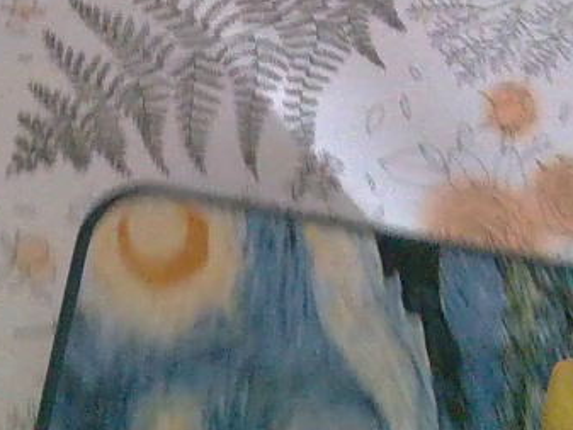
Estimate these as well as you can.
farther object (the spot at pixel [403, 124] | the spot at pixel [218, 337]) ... The spot at pixel [403, 124]
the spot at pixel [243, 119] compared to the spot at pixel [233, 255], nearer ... The spot at pixel [233, 255]
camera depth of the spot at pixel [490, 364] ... 15.1cm
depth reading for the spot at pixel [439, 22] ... 26.5cm
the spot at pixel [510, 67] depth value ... 26.7cm
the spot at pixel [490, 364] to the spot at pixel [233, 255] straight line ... 6.0cm
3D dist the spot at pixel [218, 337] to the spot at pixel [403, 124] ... 13.7cm
